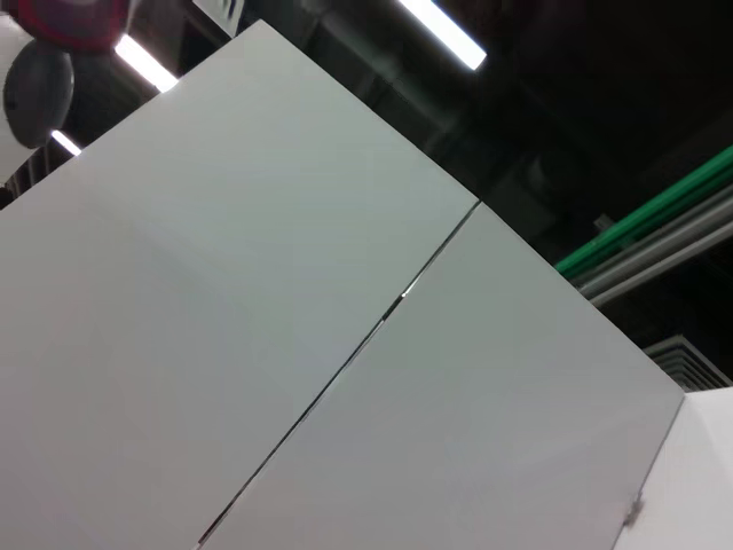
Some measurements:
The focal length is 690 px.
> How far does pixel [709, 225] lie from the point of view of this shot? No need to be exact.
2.4 metres
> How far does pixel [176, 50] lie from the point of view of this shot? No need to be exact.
3.6 metres
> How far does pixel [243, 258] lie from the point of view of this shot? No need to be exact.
0.8 metres
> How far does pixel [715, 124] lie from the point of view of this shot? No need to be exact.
2.7 metres
